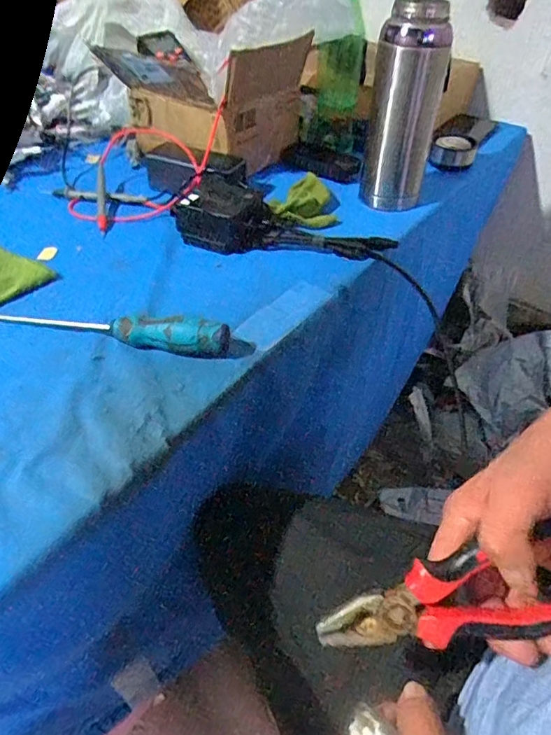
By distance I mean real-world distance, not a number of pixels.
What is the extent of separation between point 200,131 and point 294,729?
801 mm

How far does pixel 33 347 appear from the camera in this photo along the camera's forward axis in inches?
18.24

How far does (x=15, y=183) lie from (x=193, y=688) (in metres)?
0.785

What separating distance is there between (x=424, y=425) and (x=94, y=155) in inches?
31.08

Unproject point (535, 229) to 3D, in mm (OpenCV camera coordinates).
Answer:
(492, -260, 978)

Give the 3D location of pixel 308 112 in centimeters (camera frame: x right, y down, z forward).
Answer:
(4.7, -36.9, 74.8)

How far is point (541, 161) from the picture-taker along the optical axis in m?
0.918

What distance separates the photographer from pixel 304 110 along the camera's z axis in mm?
750

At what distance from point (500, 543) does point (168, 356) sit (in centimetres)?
29.6

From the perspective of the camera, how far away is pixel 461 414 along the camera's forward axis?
41.68 inches

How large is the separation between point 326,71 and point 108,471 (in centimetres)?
64.5

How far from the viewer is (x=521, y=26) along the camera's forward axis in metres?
0.850

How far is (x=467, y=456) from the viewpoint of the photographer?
1.052m

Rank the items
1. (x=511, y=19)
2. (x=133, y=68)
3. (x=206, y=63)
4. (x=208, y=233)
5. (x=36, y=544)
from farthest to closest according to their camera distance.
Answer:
(x=511, y=19), (x=206, y=63), (x=133, y=68), (x=208, y=233), (x=36, y=544)

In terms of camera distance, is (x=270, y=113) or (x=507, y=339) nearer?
(x=270, y=113)

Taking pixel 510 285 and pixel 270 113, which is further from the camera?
pixel 510 285

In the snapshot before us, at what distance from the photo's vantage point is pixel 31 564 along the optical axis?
32.3 centimetres

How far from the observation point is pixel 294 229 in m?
0.593

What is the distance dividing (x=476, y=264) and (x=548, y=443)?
82.6cm

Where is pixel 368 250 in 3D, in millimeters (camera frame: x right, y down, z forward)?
(104, -131, 578)

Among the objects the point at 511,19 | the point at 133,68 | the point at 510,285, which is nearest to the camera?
the point at 133,68

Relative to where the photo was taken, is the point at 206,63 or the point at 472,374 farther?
the point at 472,374

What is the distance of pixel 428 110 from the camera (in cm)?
61.7
